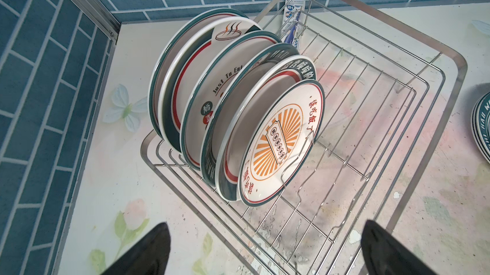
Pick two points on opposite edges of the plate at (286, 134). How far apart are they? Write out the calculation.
Physical span ≈ 18.1 cm
Edges: (245, 203), (318, 81)
Apparent span = √((318 - 245)² + (203 - 81)²) = 142 px
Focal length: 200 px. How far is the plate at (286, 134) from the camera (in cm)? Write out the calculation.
Depth = focal length × physical span / apparent span = 200 × 18.1 / 142 = 25.5 cm
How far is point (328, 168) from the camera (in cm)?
35.7
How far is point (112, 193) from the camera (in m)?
0.357
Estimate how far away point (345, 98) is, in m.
0.402
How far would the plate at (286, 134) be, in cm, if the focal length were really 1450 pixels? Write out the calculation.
Depth = focal length × physical span / apparent span = 1450 × 18.1 / 142 = 184.8 cm
